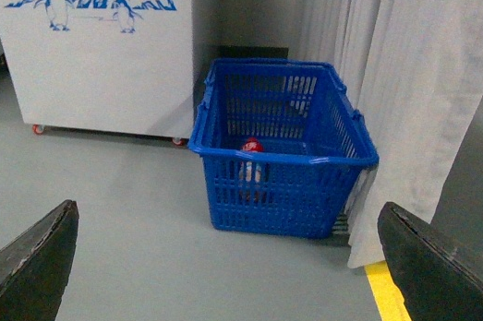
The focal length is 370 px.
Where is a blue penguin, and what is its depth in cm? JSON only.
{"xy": [56, 3], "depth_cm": 82.2}
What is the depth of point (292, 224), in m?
0.756
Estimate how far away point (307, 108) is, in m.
1.012
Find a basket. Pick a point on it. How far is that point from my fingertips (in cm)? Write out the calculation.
Where the fingertips would meet: at (224, 215), depth: about 10.0 cm
Basket: at (290, 188), depth: about 69.9 cm
Ahead = object depth - fingertip depth = 69.9 - 10.0 = 59.9 cm
Right of the fingertips: about 17.3 cm
Down from the fingertips: about 8.4 cm
Total distance = sqrt(ahead^2 + right^2 + down^2) = sqrt(59.9^2 + 17.3^2 + 8.4^2) = 62.9 cm
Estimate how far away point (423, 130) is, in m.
0.523
